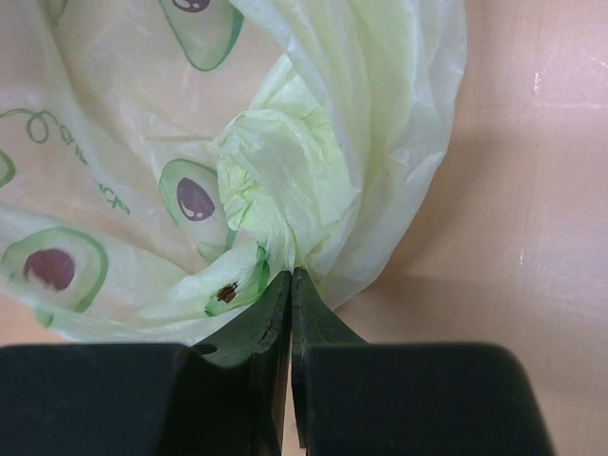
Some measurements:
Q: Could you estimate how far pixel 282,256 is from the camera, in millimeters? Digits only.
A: 144
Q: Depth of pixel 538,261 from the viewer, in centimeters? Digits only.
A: 12.7
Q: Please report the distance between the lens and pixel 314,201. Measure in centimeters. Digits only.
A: 13.9
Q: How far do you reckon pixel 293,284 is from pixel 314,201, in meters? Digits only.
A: 0.032
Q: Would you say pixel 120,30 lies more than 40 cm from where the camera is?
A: nope
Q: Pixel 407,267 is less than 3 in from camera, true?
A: nope
